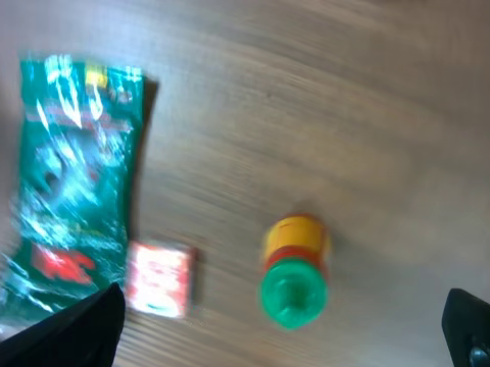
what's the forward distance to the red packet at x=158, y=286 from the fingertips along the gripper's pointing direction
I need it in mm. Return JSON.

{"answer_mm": 191}

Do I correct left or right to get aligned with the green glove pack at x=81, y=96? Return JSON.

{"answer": "left"}

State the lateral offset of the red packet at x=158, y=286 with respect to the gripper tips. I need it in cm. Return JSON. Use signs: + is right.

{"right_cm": -13.0}

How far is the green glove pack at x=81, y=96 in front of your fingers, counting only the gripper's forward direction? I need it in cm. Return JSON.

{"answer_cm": 26.7}

